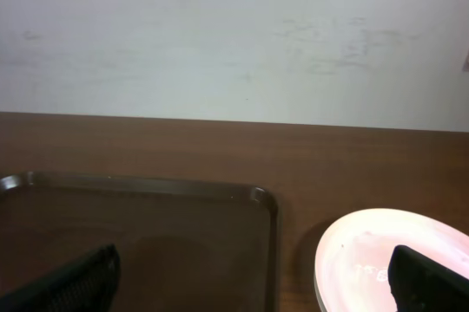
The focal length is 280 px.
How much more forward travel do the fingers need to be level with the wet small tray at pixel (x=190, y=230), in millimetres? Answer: 198 mm.
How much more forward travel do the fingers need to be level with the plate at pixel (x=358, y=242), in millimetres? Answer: 171 mm.
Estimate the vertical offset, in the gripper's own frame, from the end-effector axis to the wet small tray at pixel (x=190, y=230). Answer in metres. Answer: Down: 0.152 m.
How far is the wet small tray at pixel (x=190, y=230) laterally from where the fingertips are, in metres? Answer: Left: 0.076 m.
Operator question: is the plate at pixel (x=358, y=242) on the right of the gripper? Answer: Yes.
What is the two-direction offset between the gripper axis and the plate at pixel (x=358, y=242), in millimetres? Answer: Right: 115 mm / down: 145 mm.
